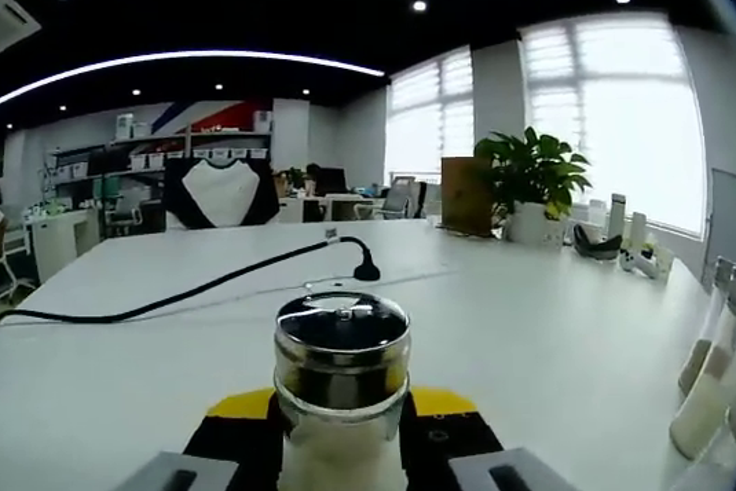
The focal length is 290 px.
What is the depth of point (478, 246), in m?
0.671
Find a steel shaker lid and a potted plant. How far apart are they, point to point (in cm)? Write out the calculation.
Steel shaker lid: pixel (336, 321), depth: about 9.1 cm
Potted plant: pixel (534, 172), depth: about 67.6 cm
Difference in the image plane: about 62.0 cm
Depth difference = 67.6 - 9.1 = 58.5 cm
Total distance = sqrt(difference in the image plane^2 + depth difference^2) = sqrt(62.0^2 + 58.5^2) = 85.2 cm
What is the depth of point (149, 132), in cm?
372.6
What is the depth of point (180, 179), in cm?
90.1
